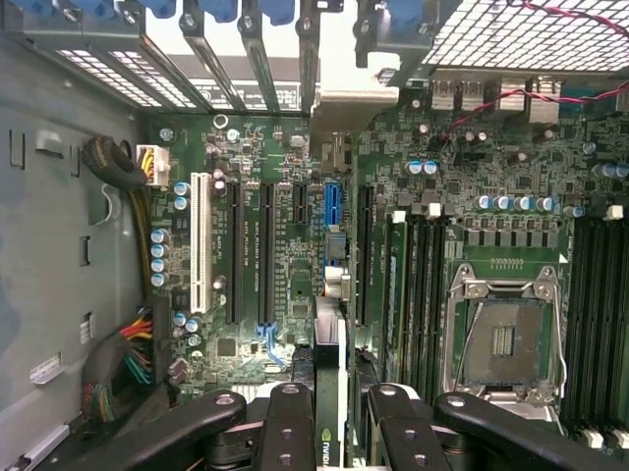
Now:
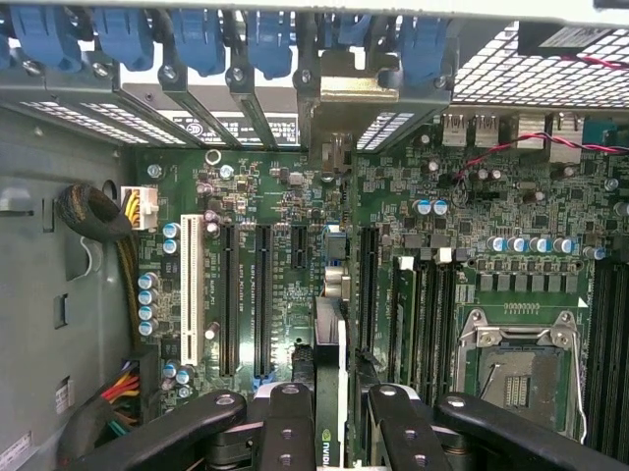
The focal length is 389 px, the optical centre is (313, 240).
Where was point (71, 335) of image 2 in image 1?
[93, 274]
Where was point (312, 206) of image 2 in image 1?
[311, 167]
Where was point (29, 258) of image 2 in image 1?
[60, 196]
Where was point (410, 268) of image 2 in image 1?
[402, 221]
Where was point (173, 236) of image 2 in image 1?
[183, 194]
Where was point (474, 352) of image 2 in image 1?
[462, 304]
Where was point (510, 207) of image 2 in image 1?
[495, 169]
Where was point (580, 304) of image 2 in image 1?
[561, 260]
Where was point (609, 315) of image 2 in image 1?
[588, 270]
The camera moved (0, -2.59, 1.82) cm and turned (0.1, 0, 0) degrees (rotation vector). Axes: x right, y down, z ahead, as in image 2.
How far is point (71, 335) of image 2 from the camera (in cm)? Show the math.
Match in image 1: (93, 274)
Lens distortion: small
With the camera's turn undone = (93, 274) rotated by (-0.1, 0, 0) degrees = (93, 275)
Parallax in y = 275 − 335 = -60 px
Pixels from centre = 275 − 240 = 35 px
Depth = (focal length × move down − pixels from centre × move ahead) / parallax = (389 × (-2.59) − 35 × 1.82) / (-60) = (-1007.51 − 63.7) / (-60) = -1071.21 / (-60) = 17.9 cm
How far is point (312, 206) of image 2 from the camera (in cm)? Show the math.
Match in image 1: (311, 167)
Lens distortion: small
With the camera's turn undone = (311, 167) rotated by (-0.1, 0, 0) degrees = (311, 168)
Parallax in y = 168 − 206 = -38 px
Pixels from centre = 168 − 240 = -72 px
Depth = (focal length × move down − pixels from centre × move ahead) / parallax = (389 × (-2.59) − (-72) × 1.82) / (-38) = (-1007.51 − (-131.04)) / (-38) = -876.47 / (-38) = 23.1 cm
